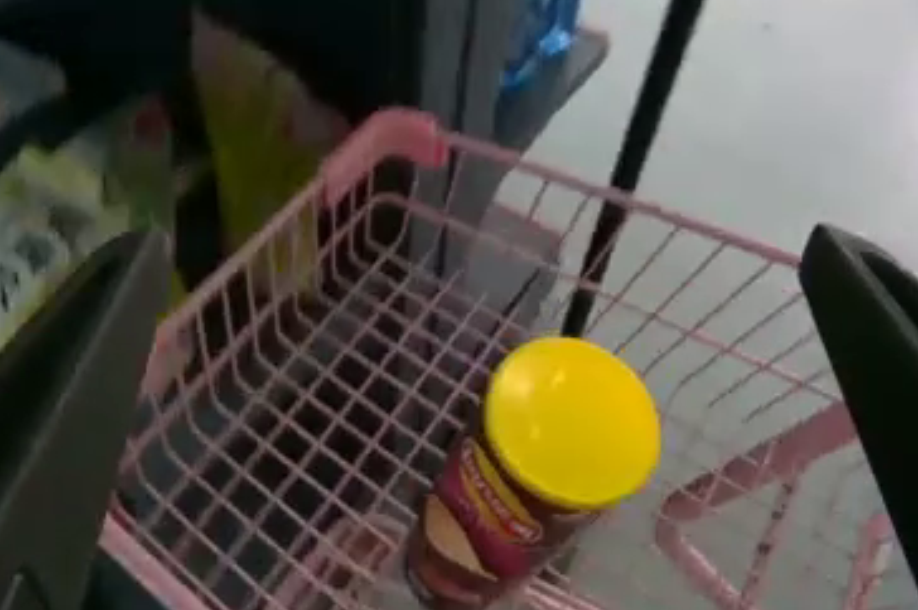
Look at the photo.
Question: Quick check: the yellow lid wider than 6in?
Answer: No

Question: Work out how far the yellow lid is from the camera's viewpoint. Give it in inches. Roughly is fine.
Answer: 13in

